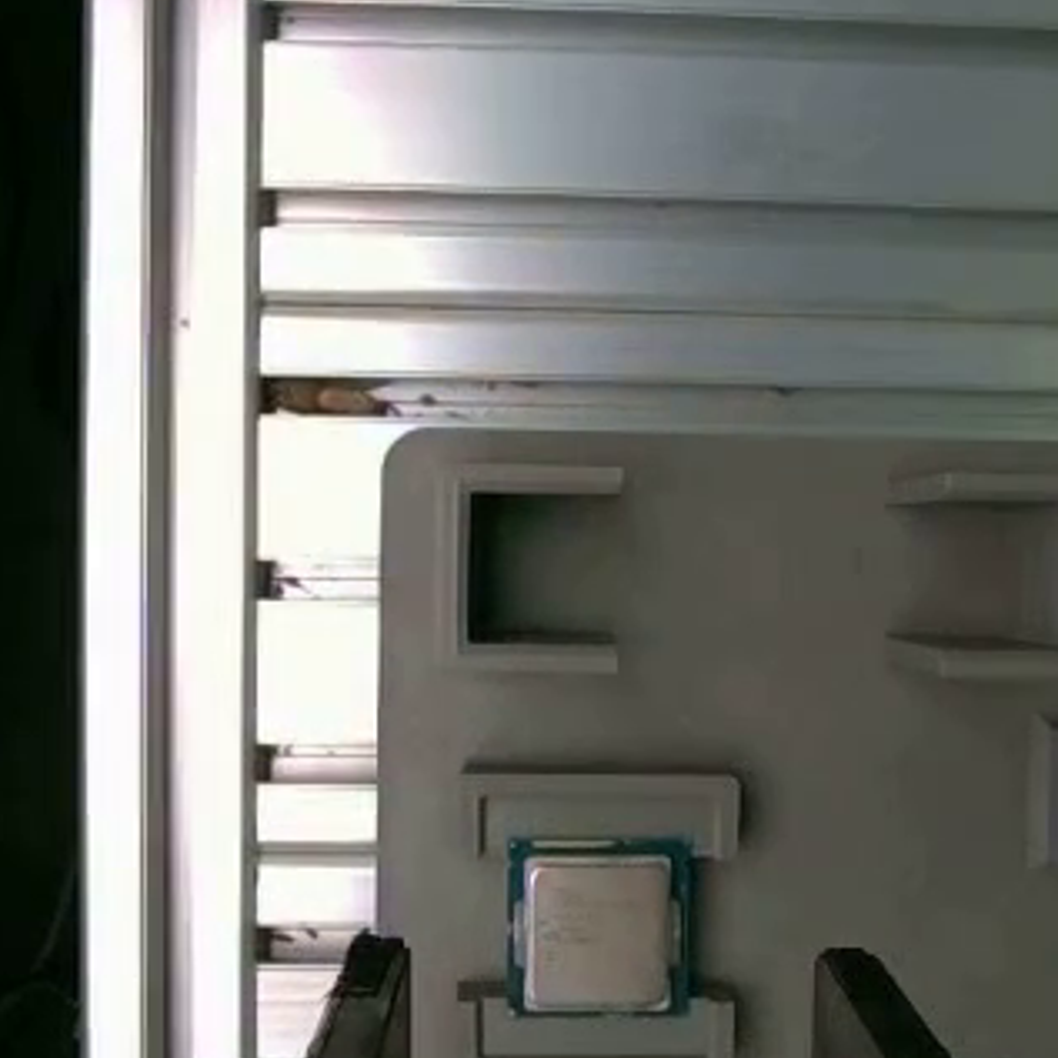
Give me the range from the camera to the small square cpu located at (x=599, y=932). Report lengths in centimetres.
The small square cpu located at (x=599, y=932) sits about 27.1 cm away.
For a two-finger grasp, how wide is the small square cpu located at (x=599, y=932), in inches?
About 1.5 in, judging by the image.
